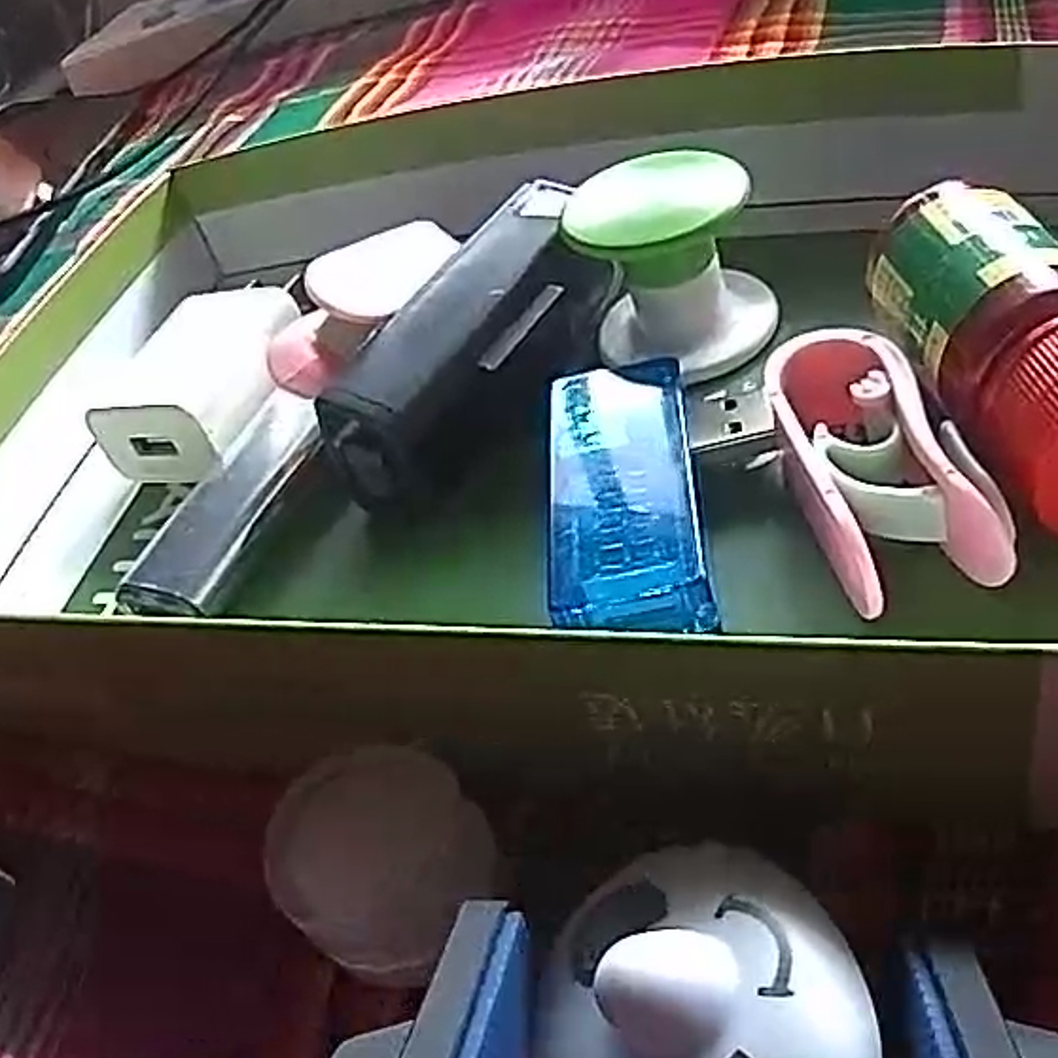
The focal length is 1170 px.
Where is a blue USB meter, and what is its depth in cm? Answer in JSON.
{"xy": [623, 525], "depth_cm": 16.1}
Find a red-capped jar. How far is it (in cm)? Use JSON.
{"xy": [1034, 352], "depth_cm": 14.6}
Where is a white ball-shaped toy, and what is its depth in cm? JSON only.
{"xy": [706, 1036], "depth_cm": 10.4}
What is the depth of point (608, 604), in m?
0.15
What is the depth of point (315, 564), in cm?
19.3
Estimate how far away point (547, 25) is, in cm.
35.5
